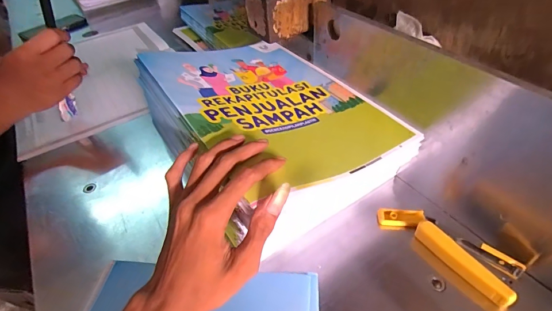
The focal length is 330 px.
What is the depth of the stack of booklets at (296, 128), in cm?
43.1
